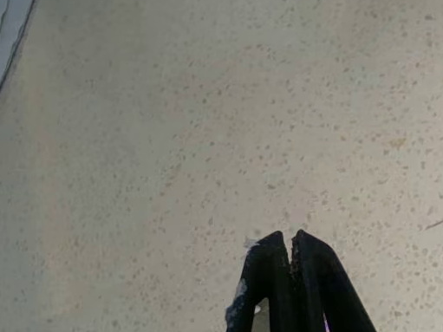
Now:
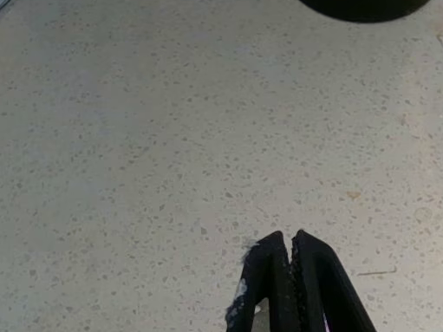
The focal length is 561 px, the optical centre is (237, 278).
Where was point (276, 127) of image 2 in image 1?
[297, 98]
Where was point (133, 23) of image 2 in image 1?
[126, 42]
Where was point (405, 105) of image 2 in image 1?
[426, 22]
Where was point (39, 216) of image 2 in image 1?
[103, 267]
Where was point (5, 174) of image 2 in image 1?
[61, 237]
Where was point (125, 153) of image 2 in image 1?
[160, 179]
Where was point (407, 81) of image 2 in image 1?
out of view
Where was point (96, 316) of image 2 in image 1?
out of view
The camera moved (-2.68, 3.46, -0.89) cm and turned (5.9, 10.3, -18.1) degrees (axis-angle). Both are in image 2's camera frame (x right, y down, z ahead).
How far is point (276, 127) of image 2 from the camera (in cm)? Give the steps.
Same point in image 1: (297, 98)
Lens distortion: small
Corrected for the turn = (297, 98) rotated by (-5.9, -10.3, 18.1) degrees = (239, 171)
Shift in y = 171 − 127 = 44 px
Pixels from centre = 171 − 278 = -107 px
Depth = (focal length × move down − pixels from centre × move ahead) ÷ shift = (561 × 3.46 − (-107) × (-0.89)) ÷ 44 = (1941.06 − 95.23) ÷ 44 = 1845.83 ÷ 44 = 42.0 cm
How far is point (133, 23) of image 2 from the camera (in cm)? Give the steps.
Same point in image 1: (126, 42)
Lens distortion: small
Corrected for the turn = (126, 42) rotated by (-5.9, -10.3, 18.1) degrees = (97, 61)
Shift in y = 61 − 23 = 38 px
Pixels from centre = 61 − 278 = -217 px
Depth = (focal length × move down − pixels from centre × move ahead) ÷ shift = (561 × 3.46 − (-217) × (-0.89)) ÷ 38 = (1941.06 − 193.13) ÷ 38 = 1747.93 ÷ 38 = 46.0 cm
